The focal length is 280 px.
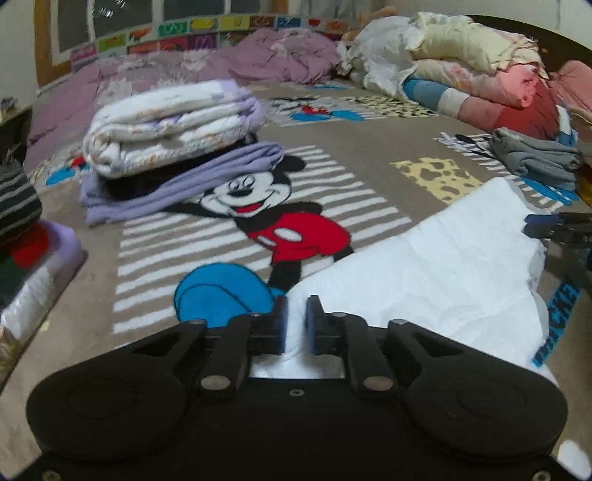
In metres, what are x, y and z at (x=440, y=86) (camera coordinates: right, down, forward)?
(0.490, -0.520, 0.746)

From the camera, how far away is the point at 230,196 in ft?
1.01

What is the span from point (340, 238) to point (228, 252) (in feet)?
0.34

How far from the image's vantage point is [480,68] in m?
0.58

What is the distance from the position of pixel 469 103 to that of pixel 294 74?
2.608ft

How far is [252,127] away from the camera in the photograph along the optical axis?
35.8cm

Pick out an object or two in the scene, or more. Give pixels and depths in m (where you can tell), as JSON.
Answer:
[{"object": "folded grey garment", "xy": [537, 159]}, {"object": "Mickey Mouse blanket", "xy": [370, 155], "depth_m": 0.419}]

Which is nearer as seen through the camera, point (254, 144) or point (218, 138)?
point (218, 138)

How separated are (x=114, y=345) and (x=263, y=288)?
0.405 feet

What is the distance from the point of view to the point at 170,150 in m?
0.28

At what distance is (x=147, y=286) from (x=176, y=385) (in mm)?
175

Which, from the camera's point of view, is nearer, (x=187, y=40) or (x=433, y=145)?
(x=433, y=145)

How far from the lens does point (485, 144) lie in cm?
54.7

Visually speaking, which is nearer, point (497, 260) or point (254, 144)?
point (497, 260)

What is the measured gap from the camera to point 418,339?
82 mm

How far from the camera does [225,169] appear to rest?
338 mm

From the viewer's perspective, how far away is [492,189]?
0.931 feet

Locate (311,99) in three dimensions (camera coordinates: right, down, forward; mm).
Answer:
(44, -436, 788)
